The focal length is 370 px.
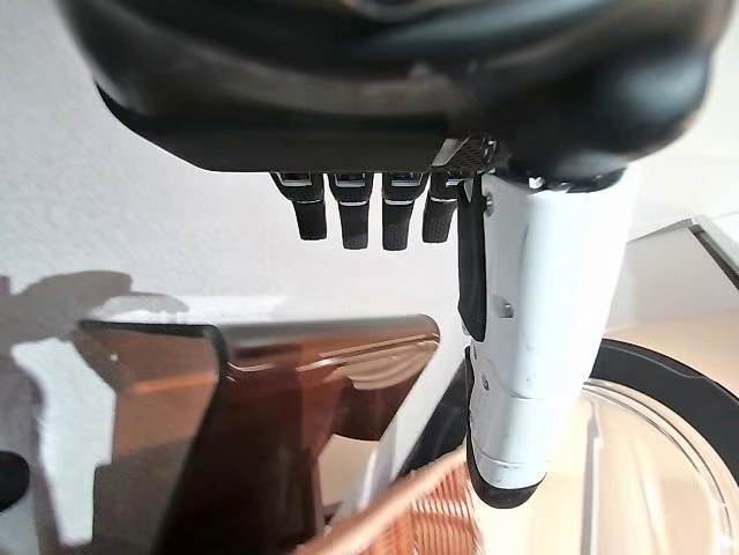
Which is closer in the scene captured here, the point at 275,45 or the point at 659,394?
the point at 275,45

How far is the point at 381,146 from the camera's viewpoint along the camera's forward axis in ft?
0.21

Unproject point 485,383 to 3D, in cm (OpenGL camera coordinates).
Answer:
(2.9, -2.9, -10.0)

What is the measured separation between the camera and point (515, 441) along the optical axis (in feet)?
0.34

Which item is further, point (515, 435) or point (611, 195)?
point (515, 435)

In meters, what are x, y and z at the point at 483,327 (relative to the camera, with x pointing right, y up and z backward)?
(0.026, -0.013, -0.092)

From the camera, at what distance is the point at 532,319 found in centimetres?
7.7

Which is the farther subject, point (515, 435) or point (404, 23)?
point (515, 435)

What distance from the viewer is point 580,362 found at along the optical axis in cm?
8.4

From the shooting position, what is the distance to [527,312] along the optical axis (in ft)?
0.25

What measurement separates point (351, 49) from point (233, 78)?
0.02m

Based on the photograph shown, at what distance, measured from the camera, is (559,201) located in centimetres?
6.3

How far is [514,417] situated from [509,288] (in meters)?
0.04

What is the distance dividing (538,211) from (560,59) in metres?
0.02

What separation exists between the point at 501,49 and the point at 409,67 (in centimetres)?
1.2

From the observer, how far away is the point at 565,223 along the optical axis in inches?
2.57

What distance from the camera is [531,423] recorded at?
0.10 m
